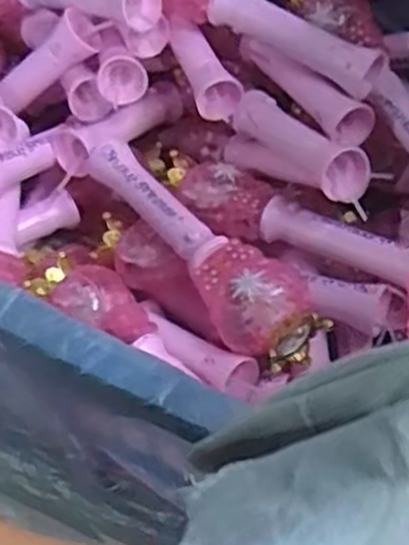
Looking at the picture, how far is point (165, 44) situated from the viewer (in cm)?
86.6

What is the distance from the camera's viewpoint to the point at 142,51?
0.86m

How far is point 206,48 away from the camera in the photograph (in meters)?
0.83

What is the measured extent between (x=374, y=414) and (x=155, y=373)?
0.16m

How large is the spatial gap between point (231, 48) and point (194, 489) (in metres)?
0.65

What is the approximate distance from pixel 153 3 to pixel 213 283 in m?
0.30

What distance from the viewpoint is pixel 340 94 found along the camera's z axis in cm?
79.4

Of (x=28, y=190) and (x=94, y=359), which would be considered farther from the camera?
(x=28, y=190)

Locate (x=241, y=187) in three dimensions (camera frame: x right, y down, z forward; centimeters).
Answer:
(3.8, -8.7, 81.9)

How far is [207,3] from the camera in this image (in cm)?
82.9

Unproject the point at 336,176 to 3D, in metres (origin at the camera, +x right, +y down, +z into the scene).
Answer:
(0.122, -0.088, 0.728)

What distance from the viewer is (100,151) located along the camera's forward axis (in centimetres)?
82.9

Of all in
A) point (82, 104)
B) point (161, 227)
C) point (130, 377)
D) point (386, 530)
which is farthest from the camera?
point (82, 104)

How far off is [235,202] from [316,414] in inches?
20.72

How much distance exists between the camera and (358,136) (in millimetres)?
787

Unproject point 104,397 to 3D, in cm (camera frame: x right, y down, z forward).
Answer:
(-5.2, 6.6, 41.4)

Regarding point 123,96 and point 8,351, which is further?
point 123,96

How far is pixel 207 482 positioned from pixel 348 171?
18.55 inches

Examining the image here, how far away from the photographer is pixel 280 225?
801mm

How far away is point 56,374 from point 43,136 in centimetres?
48.2

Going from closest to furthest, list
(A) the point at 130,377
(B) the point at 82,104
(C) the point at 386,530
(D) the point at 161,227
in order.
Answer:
(C) the point at 386,530
(A) the point at 130,377
(D) the point at 161,227
(B) the point at 82,104

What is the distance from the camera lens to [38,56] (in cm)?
85.7

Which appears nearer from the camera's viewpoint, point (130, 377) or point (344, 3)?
point (130, 377)
